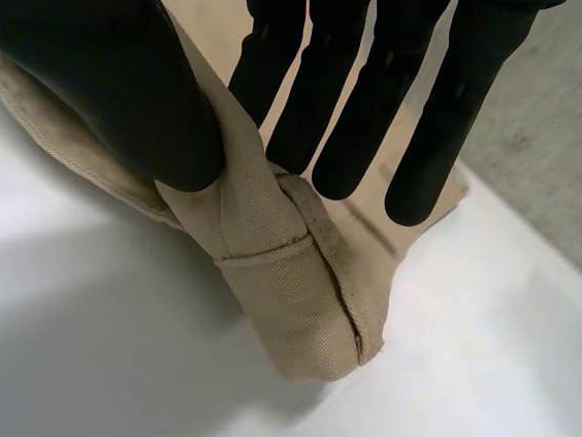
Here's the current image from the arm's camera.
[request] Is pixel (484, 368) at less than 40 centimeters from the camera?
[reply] yes
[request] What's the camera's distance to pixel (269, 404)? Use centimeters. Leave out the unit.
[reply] 14.5
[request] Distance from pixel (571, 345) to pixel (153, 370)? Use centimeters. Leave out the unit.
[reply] 29.8
